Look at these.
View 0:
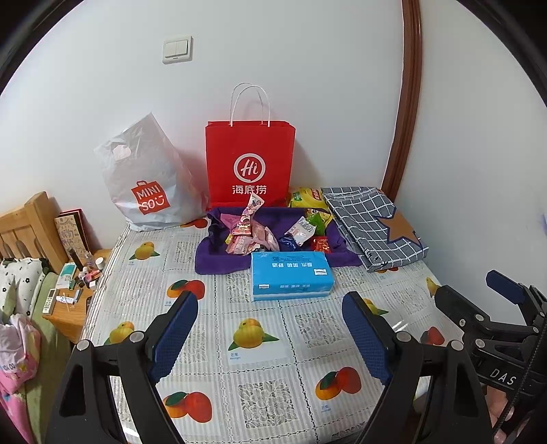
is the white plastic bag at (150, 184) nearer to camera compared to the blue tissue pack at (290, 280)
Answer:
No
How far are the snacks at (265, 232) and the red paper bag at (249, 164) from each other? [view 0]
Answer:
Looks like 18.9 cm.
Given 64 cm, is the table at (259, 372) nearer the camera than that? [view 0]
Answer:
Yes
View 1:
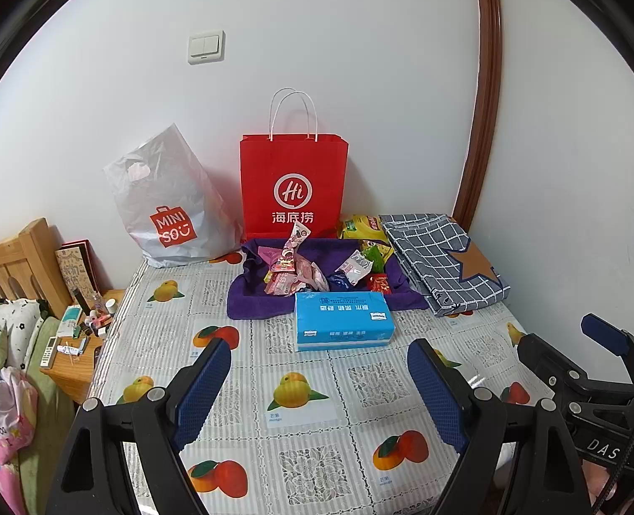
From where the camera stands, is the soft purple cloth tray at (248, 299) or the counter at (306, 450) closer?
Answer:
The counter, I think.
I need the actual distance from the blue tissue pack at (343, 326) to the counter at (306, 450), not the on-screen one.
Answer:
About 18.9 cm.
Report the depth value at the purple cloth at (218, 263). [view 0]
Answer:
It's 43.4 cm away.
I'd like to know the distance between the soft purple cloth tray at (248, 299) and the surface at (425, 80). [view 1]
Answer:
Somewhere around 72.5 cm.
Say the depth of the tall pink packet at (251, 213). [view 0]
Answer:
Looks like 46.4 cm.
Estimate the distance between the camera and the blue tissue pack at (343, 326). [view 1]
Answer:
I'd say 37.5 cm.
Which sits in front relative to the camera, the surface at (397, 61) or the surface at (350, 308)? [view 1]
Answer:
Should be the surface at (350, 308).
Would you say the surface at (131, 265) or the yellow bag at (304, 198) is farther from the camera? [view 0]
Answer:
My answer is the yellow bag at (304, 198).
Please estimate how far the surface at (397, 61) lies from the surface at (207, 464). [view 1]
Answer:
Approximately 90.9 cm.
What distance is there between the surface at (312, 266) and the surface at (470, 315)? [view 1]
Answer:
About 36.5 cm apart.
